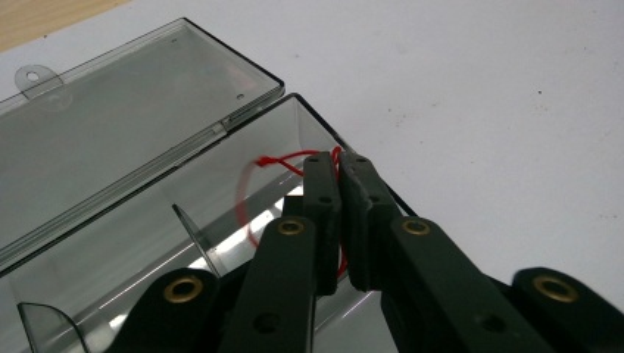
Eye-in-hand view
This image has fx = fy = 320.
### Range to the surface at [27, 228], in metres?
0.149

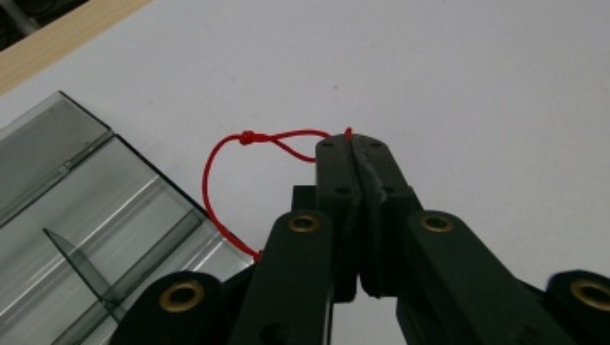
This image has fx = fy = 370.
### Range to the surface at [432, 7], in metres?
0.305

